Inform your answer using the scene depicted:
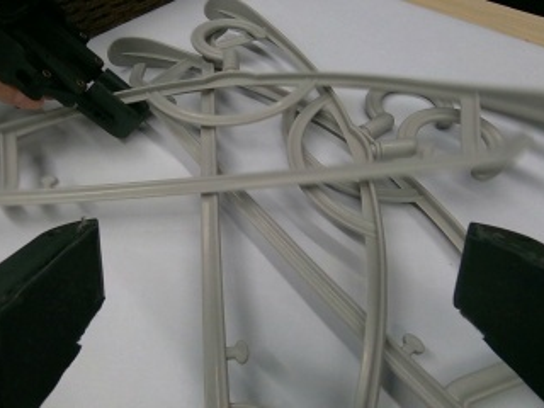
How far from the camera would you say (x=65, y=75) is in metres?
0.225

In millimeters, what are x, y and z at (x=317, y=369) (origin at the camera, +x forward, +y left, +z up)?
(184, -22, -82)

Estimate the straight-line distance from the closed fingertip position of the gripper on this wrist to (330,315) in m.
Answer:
0.107

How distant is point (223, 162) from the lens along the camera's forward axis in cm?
26.3

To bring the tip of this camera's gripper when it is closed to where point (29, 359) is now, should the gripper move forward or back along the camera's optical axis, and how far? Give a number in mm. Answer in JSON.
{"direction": "back", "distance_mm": 52}

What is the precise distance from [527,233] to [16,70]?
0.318m

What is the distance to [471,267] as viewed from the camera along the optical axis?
0.290ft

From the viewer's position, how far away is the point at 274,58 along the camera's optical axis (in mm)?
338

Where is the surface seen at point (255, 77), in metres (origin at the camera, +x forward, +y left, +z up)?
(0.292, 0.013, 0.100)

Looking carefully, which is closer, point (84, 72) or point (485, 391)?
point (485, 391)

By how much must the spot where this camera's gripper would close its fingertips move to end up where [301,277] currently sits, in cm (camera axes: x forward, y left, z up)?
(9.7, -1.7, -3.5)

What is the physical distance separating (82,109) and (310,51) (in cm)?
20.6

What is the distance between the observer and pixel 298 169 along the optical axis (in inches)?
9.37

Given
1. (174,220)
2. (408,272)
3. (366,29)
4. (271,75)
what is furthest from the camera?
(366,29)

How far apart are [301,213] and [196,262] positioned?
7.3 cm

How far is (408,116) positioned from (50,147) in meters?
0.268

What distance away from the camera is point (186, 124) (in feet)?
0.899

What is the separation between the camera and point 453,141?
275 millimetres

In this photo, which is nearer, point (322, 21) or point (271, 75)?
point (271, 75)

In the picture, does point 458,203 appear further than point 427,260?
Yes

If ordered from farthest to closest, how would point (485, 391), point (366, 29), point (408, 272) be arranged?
point (366, 29) → point (408, 272) → point (485, 391)

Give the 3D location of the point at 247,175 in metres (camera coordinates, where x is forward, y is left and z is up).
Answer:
(0.240, 0.016, 0.018)

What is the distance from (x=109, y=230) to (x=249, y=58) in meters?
0.204

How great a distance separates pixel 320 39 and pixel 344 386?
0.302 m

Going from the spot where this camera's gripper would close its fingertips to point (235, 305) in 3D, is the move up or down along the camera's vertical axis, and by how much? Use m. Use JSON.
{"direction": "down", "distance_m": 0.049}

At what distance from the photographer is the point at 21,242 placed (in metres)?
0.225

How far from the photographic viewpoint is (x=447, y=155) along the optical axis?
0.256m
